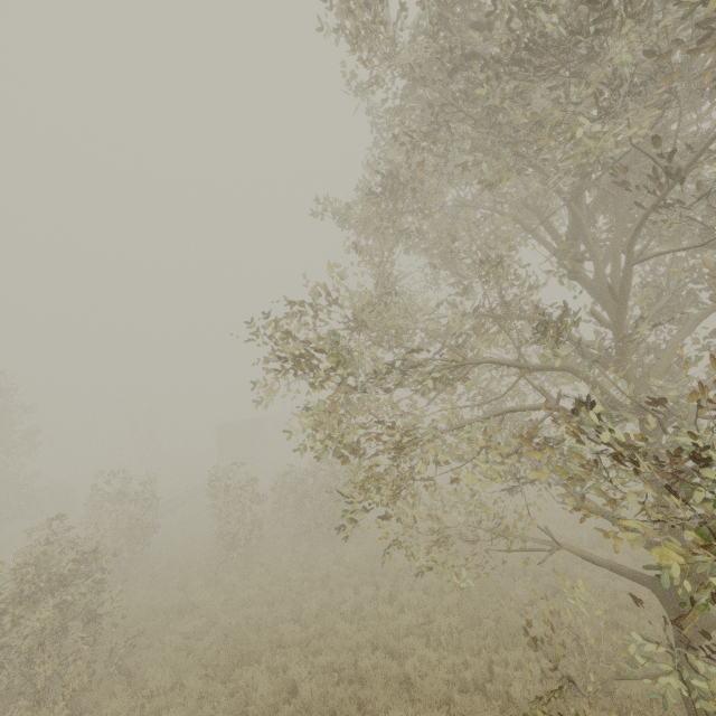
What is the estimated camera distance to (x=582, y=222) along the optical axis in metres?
6.44

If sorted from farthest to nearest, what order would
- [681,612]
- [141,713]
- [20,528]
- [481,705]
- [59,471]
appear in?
[59,471] > [20,528] > [141,713] > [481,705] > [681,612]

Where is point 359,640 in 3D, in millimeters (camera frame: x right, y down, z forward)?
(43, 7256, 9195)

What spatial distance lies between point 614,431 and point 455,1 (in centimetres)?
606

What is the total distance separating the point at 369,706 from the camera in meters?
7.61

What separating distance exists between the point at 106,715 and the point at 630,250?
14.2m

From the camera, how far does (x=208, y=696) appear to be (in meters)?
8.45

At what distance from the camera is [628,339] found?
6.14 meters

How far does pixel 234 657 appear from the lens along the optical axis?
981 cm

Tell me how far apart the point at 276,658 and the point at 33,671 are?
5.57 m

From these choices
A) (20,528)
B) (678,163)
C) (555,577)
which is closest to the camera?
(678,163)

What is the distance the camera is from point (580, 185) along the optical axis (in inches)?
227

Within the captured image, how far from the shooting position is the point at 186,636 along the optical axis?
10.7 meters

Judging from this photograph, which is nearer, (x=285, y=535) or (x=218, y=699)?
(x=218, y=699)

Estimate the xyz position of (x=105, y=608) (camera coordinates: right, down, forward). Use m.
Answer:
(-9.33, 9.24, 13.23)

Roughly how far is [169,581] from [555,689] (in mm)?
14304

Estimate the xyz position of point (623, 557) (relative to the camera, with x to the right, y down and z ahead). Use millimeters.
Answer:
(8495, 6384, 11445)

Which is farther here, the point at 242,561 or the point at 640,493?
the point at 242,561

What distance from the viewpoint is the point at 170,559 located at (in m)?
16.5

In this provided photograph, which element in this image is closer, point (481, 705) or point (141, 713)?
point (481, 705)

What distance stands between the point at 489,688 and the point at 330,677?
3.64 metres

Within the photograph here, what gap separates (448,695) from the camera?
7.75 m
